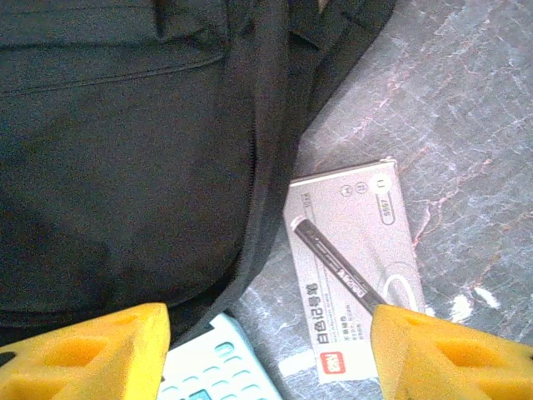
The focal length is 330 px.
From the viewpoint of the camera, is the grey pen box at (366, 237) to the right or left of the light blue calculator at (212, 367)?
=> right
Which direction on screen, down or up, brings the light blue calculator at (212, 367) to the grey pen box at (366, 237)?
=> up
